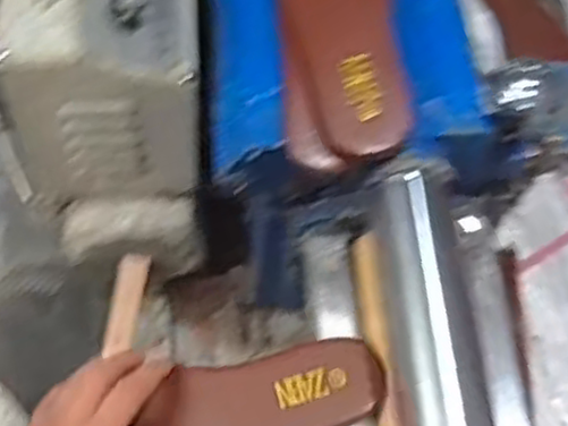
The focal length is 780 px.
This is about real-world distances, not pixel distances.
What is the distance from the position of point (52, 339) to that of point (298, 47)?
1.452ft

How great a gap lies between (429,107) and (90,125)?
256mm

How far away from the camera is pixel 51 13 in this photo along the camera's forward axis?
1.722 ft

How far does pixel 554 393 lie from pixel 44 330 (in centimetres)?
50.8

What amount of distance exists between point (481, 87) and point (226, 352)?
0.387 meters

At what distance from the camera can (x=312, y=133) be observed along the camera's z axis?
0.519 m

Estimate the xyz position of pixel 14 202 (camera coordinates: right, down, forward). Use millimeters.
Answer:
(-312, -12, 868)

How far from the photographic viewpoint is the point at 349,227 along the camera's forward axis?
1.963 feet

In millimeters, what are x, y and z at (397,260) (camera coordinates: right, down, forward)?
(69, 30, 518)

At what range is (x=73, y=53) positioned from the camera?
51.8cm

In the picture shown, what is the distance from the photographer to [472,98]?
21.66 inches

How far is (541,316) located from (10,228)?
1.877 ft

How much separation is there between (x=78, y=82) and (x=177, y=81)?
0.231ft

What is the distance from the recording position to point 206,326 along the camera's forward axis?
2.649 ft

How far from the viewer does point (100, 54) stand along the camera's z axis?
52.8 cm

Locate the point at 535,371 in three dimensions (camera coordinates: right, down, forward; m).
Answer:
(0.240, 0.154, 0.824)

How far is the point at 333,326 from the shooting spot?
1.856 feet

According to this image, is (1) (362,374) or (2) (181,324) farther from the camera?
(2) (181,324)

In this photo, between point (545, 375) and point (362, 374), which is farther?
point (545, 375)

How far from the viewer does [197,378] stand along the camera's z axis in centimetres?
55.5
